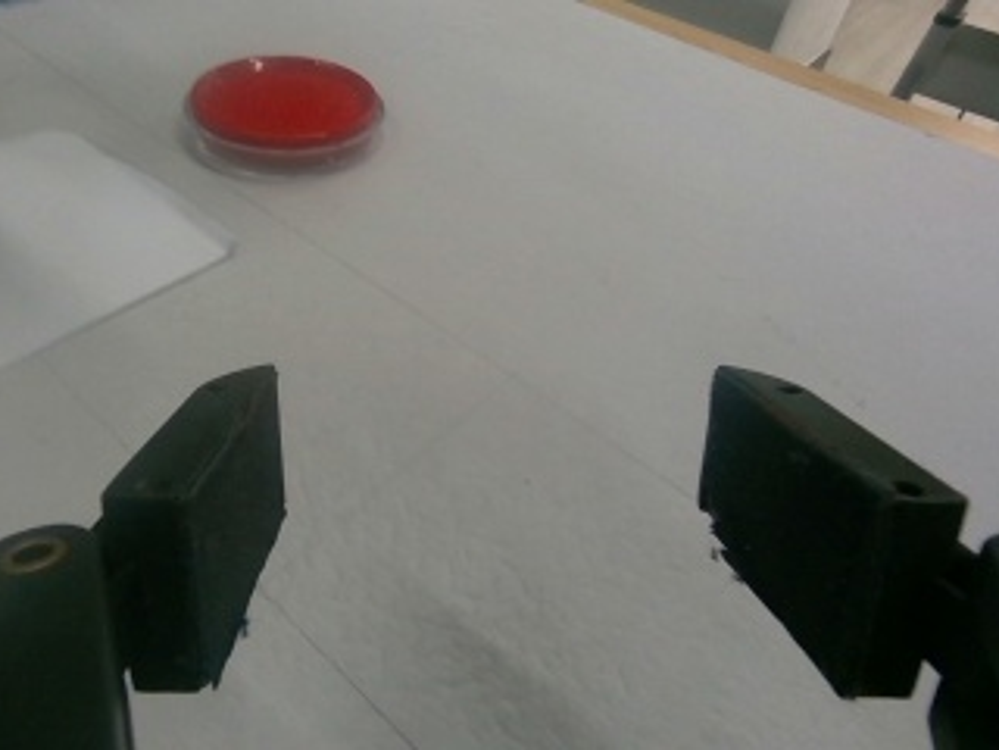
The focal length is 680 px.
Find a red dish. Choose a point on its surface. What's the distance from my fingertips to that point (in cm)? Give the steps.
Where the fingertips would meet: at (486, 414), depth ≈ 11.2 cm
Red dish: at (285, 104), depth ≈ 27.2 cm
Forward = object depth - fingertip depth = 27.2 - 11.2 = 16.0 cm
Right of the fingertips ≈ -6.8 cm
Down from the fingertips ≈ -11.5 cm
Distance = sqrt(forward^2 + right^2 + down^2) = sqrt(16.0^2 + (-6.8)^2 + (-11.5)^2) = 20.8 cm
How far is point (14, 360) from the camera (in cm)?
18.3
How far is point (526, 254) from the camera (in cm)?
24.0
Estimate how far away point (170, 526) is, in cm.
6.6
